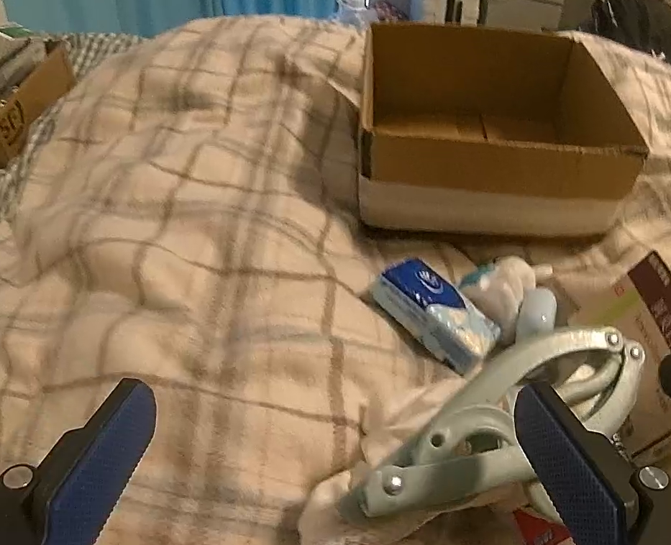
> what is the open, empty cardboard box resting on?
it's resting on the checked blanket.
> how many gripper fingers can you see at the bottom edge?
two
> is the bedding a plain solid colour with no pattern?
no, it has a checked pattern.
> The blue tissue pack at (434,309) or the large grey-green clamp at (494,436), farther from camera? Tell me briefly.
The blue tissue pack sits farther back.
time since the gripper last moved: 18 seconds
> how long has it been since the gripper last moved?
18 seconds
